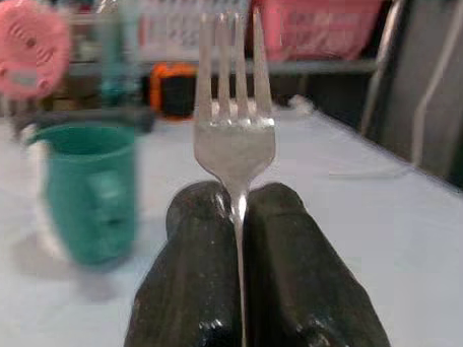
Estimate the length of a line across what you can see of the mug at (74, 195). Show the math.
Real size ≈ 6.6 cm
Endpoints: (38, 197), (136, 192)
Size in pixels = √((136 − 38)² + (197 − 192)²) = 98 px
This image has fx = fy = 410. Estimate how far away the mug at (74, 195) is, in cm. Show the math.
Depth = focal length × real size / size in pixels = 410 × 6.6 / 98 = 27.6 cm
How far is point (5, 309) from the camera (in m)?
0.269
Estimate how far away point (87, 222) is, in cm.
27.8
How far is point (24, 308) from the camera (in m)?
0.270
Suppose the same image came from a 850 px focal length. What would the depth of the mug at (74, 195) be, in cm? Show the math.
Depth = focal length × real size / size in pixels = 850 × 6.6 / 98 = 57.2 cm
